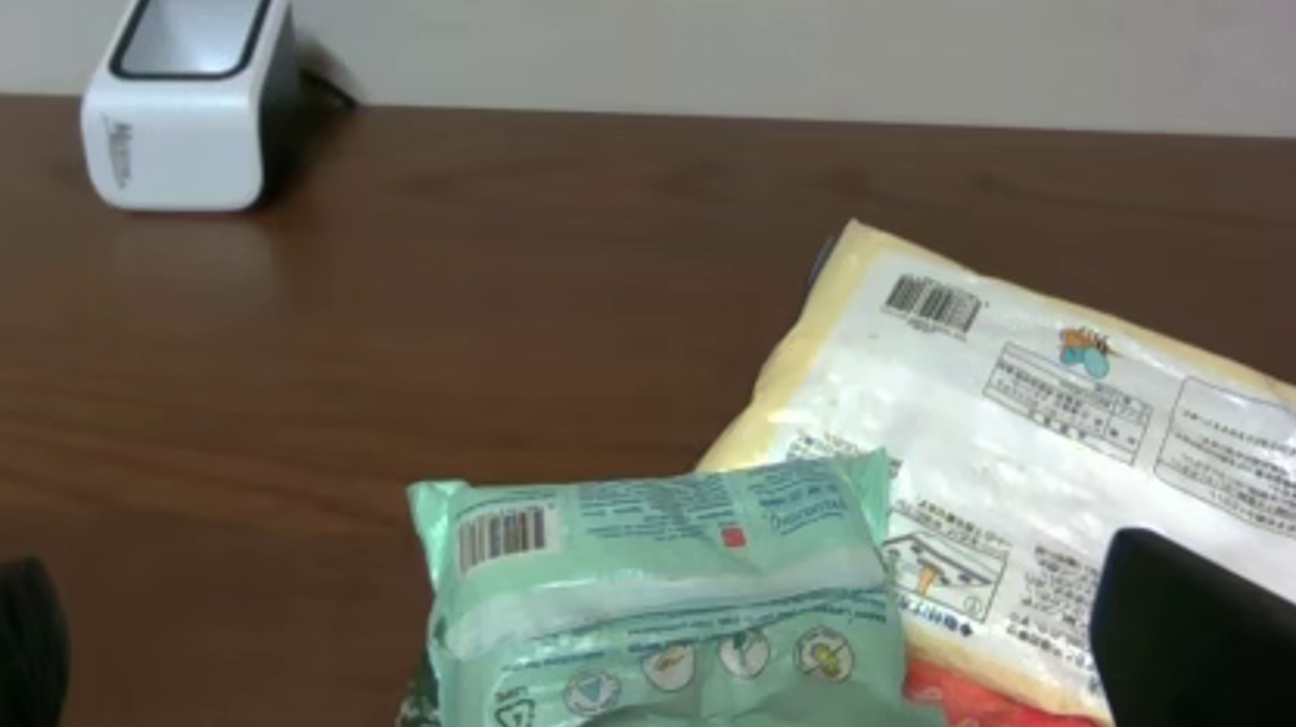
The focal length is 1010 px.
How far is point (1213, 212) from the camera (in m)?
0.52
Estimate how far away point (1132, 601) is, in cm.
8.9
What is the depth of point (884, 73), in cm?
59.9
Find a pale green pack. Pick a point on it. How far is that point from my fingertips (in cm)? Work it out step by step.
Where the fingertips would meet: at (557, 642), depth ≈ 9.5 cm
Pale green pack: at (663, 613), depth ≈ 23.0 cm
Ahead = object depth − fingertip depth = 23.0 − 9.5 = 13.5 cm
Right of the fingertips ≈ 2.4 cm
Down from the fingertips ≈ 4.3 cm
Total distance = √(ahead² + right² + down²) = √(13.5² + 2.4² + 4.3²) = 14.4 cm
